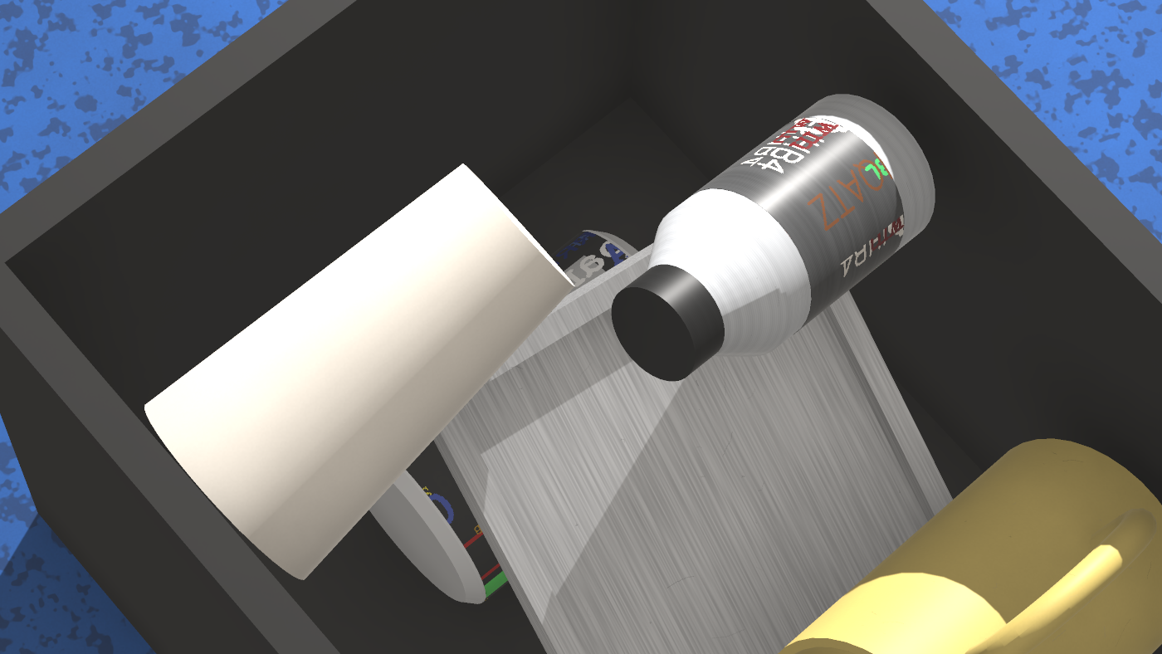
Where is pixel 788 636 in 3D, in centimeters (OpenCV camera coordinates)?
(6.2, 9.3, 110.4)

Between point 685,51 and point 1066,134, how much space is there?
15.6 cm

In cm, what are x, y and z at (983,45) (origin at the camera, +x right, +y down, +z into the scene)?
(14.0, -9.8, 128.6)

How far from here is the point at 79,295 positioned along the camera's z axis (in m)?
1.068

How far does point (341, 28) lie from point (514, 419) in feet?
0.404

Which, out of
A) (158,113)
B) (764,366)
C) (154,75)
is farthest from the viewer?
(154,75)

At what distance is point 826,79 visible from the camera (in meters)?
1.111

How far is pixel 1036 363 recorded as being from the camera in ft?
3.679

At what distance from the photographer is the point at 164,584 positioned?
1.072m

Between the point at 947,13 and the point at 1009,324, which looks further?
the point at 947,13

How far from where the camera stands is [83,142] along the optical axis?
1.267m

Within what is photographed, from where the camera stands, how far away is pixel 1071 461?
3.592ft

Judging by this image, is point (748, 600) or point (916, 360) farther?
point (916, 360)

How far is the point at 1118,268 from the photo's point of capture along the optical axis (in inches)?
40.26

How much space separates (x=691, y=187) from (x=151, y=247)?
0.247m

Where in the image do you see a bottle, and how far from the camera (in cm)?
(776, 238), 102.0 cm

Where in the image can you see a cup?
(358, 370)

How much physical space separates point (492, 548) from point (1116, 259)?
0.652ft

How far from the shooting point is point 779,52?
1129 mm
